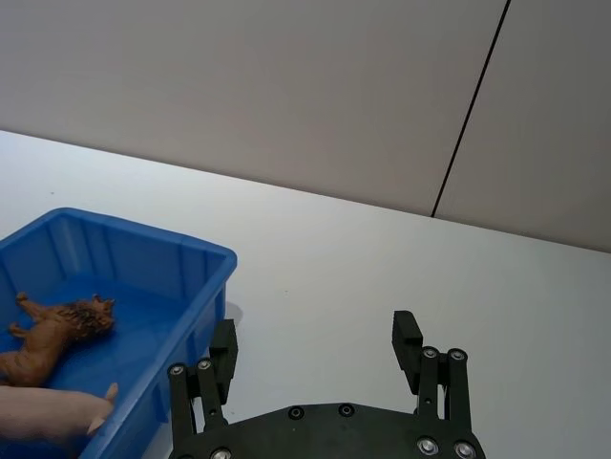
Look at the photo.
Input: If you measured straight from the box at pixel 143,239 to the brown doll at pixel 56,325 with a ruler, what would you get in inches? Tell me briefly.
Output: Close to 3.6 inches.
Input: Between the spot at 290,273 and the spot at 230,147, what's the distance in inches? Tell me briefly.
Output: 9.4 inches
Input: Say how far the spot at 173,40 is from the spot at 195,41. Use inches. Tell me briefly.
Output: Approximately 1.2 inches.
